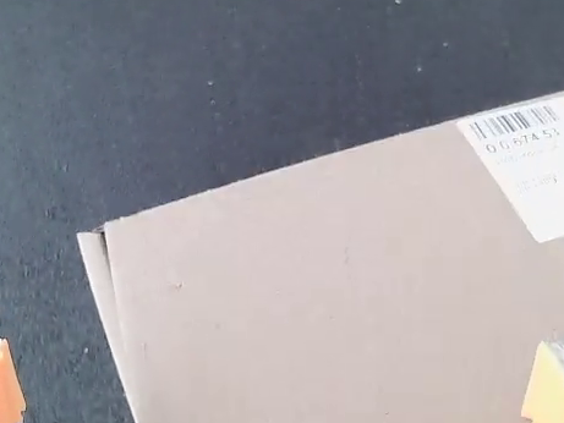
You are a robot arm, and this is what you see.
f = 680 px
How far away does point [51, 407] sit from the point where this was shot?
0.231 m

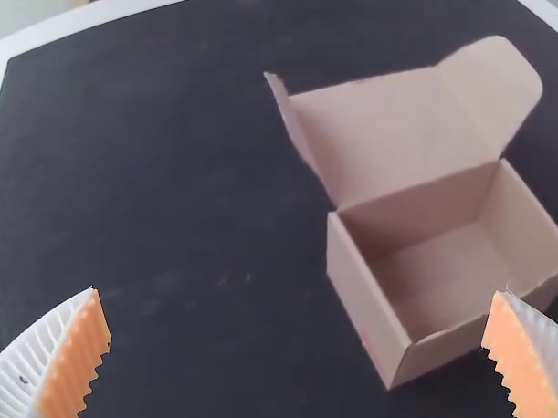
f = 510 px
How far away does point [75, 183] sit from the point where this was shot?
0.547 m

